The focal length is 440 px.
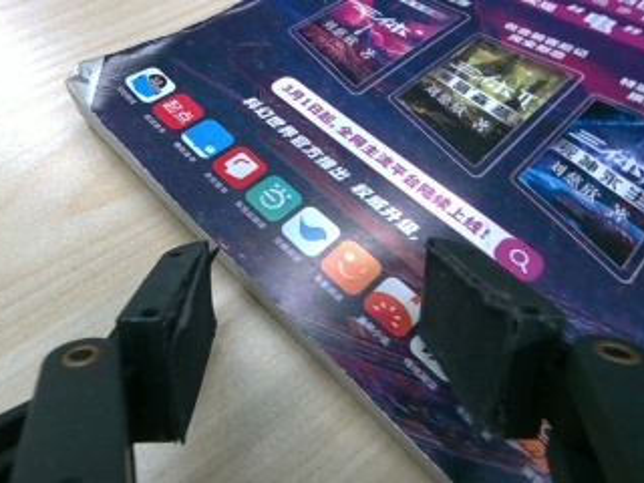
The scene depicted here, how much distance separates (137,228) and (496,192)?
0.337ft

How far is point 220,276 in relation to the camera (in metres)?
0.11

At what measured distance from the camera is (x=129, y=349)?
0.06 meters

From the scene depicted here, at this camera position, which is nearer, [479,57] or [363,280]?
[363,280]

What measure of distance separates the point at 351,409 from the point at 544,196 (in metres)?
0.08

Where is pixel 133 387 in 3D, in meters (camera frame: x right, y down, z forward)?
(-0.029, 0.023, 0.065)

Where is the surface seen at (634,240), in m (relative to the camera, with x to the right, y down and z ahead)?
(0.076, 0.000, 0.114)

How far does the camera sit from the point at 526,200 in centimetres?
12.1

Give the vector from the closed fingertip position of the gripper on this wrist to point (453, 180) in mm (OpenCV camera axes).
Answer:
(37, -25, 10)

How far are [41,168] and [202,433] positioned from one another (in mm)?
100

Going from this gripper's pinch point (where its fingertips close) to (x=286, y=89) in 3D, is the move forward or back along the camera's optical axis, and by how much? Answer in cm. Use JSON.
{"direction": "forward", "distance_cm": 3.2}

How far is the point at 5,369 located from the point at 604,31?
0.23 meters

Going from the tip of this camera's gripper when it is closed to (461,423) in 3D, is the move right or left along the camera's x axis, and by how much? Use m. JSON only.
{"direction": "right", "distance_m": 0.028}

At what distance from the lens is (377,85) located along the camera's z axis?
15.2 cm

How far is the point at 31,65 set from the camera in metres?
0.16

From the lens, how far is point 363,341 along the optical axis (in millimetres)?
94

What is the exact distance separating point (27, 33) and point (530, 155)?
193mm

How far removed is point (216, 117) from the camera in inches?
5.25

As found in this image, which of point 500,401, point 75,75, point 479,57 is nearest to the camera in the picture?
point 500,401

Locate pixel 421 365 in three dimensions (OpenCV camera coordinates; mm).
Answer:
(20, 26, 93)

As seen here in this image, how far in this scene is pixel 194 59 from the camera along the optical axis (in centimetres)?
15.3

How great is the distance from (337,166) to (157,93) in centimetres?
6.6

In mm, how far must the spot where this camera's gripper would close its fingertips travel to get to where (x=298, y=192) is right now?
22

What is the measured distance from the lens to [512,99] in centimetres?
15.2

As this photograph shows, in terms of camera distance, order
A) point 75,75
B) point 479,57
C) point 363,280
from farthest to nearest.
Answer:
1. point 479,57
2. point 75,75
3. point 363,280

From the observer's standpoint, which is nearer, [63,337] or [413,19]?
[63,337]

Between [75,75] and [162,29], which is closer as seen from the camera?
[75,75]
